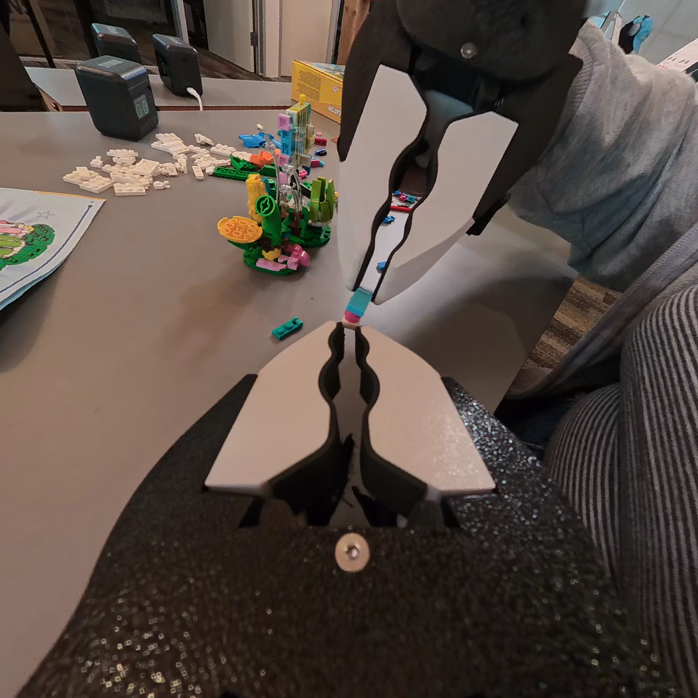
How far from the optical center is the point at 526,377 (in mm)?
332

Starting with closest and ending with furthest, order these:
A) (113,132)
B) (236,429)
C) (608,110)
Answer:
1. (236,429)
2. (608,110)
3. (113,132)

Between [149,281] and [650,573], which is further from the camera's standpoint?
[149,281]

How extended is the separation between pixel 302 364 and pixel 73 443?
0.127m

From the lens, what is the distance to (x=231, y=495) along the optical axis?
0.062 metres

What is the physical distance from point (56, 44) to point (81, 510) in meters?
4.321

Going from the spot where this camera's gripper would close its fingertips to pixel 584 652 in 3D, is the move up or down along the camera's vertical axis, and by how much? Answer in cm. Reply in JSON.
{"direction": "down", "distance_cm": 5.1}

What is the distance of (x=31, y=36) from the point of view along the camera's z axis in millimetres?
2290

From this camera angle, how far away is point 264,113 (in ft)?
1.692

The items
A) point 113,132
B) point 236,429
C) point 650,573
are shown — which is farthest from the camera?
point 113,132

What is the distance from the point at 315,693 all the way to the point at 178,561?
2.8 cm

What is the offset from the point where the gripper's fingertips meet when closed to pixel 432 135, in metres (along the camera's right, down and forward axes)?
(0.043, -0.100, 0.007)

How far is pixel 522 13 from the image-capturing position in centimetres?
11.3

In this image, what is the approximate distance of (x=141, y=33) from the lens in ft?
10.829

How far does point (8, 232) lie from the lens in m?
0.214

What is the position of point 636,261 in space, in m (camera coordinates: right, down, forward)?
(0.236, -0.072, 0.241)

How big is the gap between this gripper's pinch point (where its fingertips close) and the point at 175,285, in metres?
0.153

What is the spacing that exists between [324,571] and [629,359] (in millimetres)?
229

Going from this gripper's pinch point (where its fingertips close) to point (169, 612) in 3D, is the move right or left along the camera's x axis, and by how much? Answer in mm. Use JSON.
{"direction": "left", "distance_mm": 26}

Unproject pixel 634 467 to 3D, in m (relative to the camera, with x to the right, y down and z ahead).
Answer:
(0.146, 0.061, 0.150)

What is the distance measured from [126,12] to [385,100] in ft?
17.657

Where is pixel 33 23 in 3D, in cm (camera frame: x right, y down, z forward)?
(-168.6, -174.5, 156.8)

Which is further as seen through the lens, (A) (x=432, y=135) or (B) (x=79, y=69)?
(B) (x=79, y=69)

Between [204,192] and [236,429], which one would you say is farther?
[204,192]

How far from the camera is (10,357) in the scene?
0.158m

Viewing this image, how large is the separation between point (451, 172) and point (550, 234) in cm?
40.7

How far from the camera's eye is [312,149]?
45.3 centimetres
